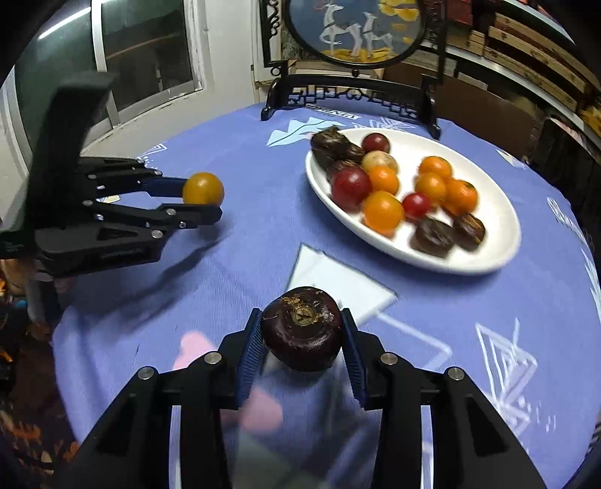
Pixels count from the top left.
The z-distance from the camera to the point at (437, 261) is 140mm.
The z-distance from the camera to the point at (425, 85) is 356mm.
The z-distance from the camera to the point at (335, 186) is 195mm.
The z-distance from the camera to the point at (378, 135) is 253mm.
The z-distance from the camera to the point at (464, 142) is 389mm.
